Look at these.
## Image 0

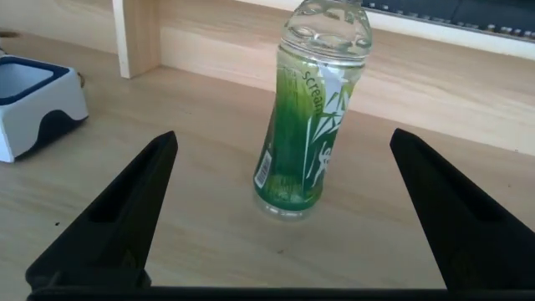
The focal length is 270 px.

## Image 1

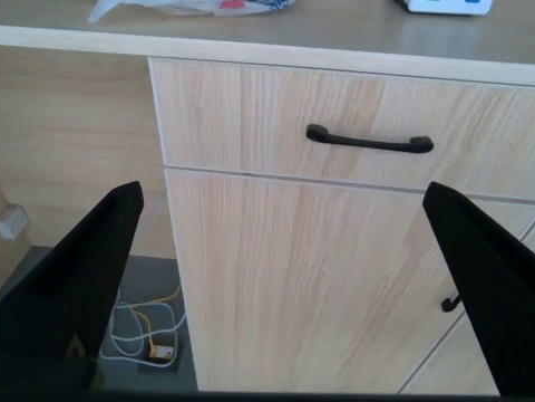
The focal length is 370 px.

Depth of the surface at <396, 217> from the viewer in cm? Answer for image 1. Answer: 46.6 cm
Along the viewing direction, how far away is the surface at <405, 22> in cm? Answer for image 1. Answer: 41.1 cm
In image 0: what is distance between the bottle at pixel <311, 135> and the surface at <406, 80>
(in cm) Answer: 34.5 cm
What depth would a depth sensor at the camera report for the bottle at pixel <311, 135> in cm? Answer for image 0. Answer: 21.5 cm
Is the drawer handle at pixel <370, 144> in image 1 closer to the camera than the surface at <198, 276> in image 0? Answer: no
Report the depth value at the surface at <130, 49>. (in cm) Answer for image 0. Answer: 47.4 cm
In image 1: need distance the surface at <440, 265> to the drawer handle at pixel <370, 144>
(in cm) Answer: 24.2 cm
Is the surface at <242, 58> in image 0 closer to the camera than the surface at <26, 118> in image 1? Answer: yes
